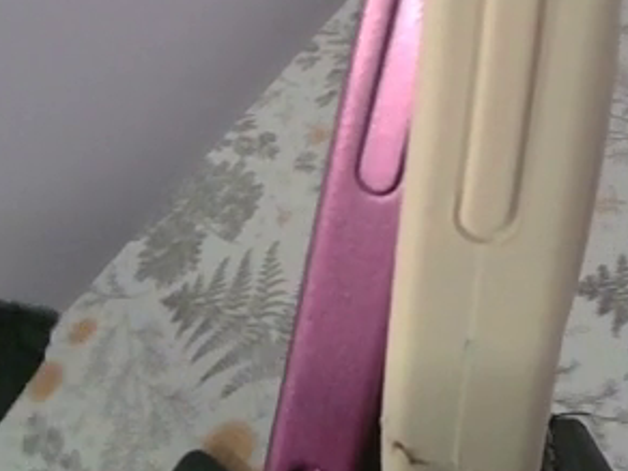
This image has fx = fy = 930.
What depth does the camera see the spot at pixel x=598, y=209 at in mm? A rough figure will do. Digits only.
490

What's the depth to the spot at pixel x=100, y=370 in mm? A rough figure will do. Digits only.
636

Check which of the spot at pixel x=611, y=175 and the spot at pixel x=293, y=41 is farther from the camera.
spot at pixel x=293, y=41

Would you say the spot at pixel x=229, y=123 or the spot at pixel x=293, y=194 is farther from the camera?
spot at pixel x=229, y=123

